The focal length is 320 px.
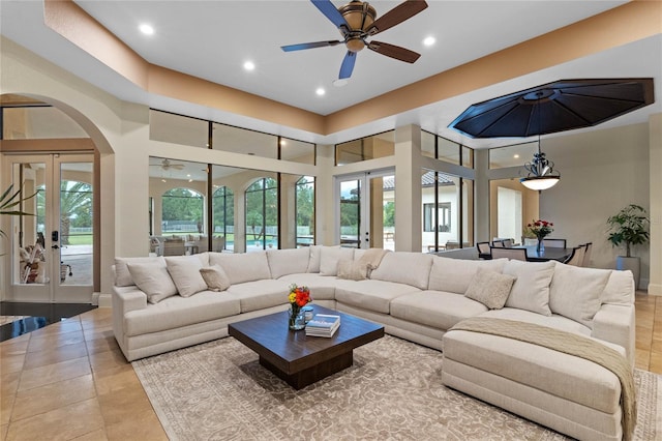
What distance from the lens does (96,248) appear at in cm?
504

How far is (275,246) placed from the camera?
704cm

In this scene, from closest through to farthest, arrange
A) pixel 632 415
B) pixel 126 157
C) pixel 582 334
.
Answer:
pixel 632 415 < pixel 582 334 < pixel 126 157

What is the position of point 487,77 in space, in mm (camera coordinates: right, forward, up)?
(2103, 4227, 1922)

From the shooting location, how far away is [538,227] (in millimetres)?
5316

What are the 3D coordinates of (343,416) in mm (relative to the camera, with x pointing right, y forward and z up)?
(90, 2188, -1361)

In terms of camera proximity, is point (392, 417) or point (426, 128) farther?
point (426, 128)

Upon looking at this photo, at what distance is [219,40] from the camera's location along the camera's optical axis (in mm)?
3893

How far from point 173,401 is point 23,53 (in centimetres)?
377

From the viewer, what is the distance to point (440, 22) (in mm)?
3506

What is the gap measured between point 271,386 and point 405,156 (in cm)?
465

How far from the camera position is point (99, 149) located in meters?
4.65

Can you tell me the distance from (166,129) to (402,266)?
441 centimetres

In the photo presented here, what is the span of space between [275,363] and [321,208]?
5266mm

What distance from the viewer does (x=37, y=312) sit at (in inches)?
182

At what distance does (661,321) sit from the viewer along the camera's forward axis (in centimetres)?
414

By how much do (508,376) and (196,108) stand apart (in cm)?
533

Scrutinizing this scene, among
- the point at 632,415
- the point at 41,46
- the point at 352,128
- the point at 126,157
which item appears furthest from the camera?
the point at 352,128

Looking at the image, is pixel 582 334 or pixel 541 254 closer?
pixel 582 334

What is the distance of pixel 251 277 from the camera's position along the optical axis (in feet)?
14.9

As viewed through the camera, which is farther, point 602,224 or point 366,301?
point 602,224

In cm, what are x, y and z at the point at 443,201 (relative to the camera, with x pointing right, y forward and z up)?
(260, 729, 44)

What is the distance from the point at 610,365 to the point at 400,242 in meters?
4.17
